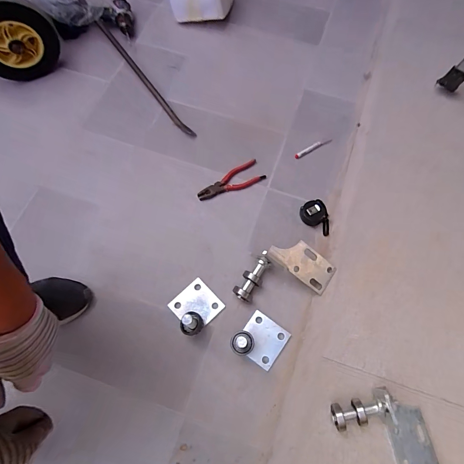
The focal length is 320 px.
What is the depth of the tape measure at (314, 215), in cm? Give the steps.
Opposite edges: (323, 202), (323, 235)
Actual span across the line of sight ≈ 8.7 cm
Apparent span = 235 - 202 = 33 px
Depth = focal length * actual span / apparent span = 320 * 8.7 / 33 = 84.4 cm
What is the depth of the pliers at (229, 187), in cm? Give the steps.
Opposite edges: (198, 192), (255, 164)
Actual span across the line of sight ≈ 17.7 cm
Apparent span = sqrt((255 - 198)^2 + (192 - 164)^2) = 64 px
Depth = focal length * actual span / apparent span = 320 * 17.7 / 64 = 88.5 cm
